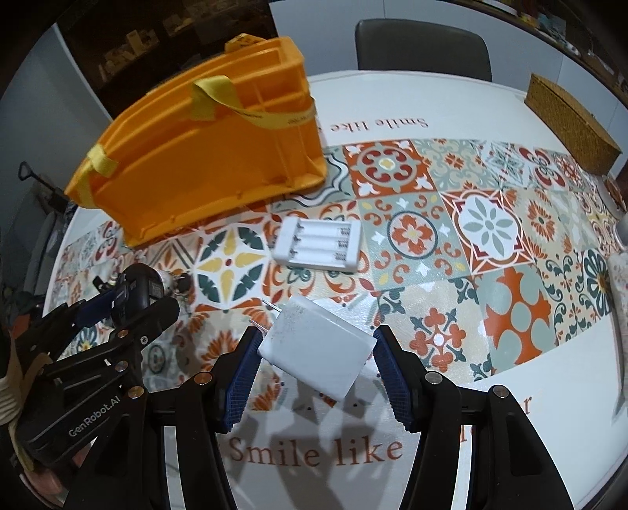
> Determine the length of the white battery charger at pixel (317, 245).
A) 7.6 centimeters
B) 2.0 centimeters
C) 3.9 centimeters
A)
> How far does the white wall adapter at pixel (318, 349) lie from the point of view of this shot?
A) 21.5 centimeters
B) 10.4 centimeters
B)
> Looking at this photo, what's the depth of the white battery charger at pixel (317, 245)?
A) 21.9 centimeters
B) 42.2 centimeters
A)
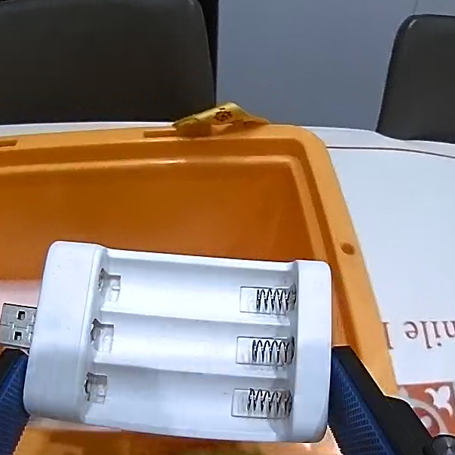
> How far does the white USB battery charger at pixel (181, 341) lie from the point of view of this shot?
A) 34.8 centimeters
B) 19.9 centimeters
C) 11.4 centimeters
C)
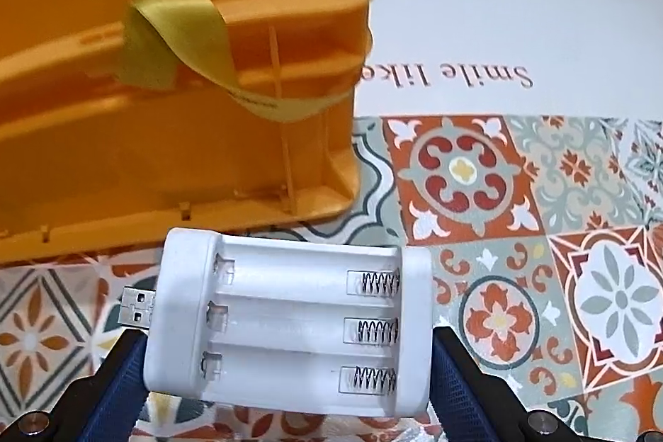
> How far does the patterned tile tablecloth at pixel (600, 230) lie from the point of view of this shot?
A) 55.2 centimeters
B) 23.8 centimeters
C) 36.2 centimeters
B)
